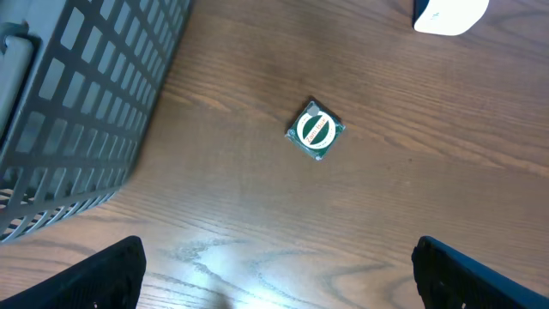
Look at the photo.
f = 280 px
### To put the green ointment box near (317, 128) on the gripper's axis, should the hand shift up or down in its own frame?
Down

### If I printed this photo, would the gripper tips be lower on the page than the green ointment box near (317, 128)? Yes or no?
Yes

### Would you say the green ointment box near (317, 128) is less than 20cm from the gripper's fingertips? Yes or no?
No

